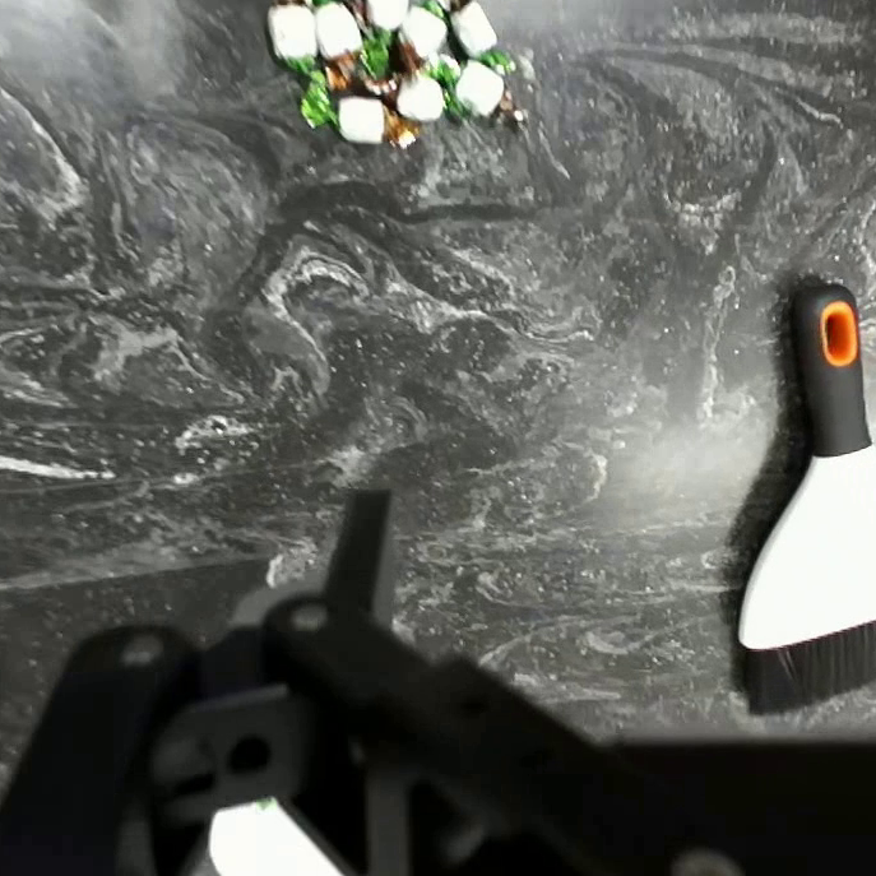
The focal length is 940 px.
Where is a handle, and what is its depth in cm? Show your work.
Position in the image: (825, 304)
Edge pixels: (822, 286), (839, 455)
Apparent size = √((839 - 822)² + (455 - 286)²) = 170 px
True size ≈ 10.7 cm
Depth = focal length × true size / apparent size = 940 × 10.7 / 170 = 59.2 cm
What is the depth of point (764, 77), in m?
0.517
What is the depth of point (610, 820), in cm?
7.4
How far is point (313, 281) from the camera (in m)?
0.497
